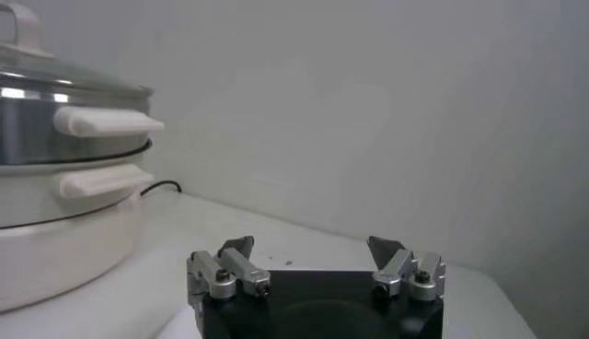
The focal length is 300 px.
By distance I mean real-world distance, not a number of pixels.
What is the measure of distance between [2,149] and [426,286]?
32.2 cm

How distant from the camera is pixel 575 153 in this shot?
1.519 feet

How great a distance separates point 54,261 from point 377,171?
47.0 cm

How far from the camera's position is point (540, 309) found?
52.0cm

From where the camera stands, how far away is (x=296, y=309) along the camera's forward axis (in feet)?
0.435

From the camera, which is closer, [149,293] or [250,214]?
[149,293]

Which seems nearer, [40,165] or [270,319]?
[270,319]

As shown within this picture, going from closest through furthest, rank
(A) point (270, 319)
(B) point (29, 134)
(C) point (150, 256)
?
(A) point (270, 319), (B) point (29, 134), (C) point (150, 256)

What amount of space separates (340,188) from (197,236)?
0.270 meters

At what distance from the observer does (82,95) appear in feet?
0.897

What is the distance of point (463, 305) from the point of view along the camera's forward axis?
0.429m

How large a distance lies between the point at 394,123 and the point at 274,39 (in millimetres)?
269

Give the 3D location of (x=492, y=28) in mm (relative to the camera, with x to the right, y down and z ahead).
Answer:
(302, -221, 463)

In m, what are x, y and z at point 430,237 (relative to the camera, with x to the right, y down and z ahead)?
(0.241, 0.121, 0.546)

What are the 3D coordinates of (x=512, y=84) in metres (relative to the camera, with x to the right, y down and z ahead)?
(0.336, -0.136, 0.468)

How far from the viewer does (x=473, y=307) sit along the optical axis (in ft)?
1.404

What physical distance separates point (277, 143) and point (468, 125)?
13.30 inches

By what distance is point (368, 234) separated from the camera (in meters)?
0.577

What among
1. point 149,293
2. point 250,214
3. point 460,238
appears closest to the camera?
point 149,293

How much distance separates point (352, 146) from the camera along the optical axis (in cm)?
55.4

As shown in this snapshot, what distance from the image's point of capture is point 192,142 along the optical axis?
0.643m

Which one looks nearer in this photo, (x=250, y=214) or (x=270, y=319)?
(x=270, y=319)

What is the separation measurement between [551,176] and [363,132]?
304mm
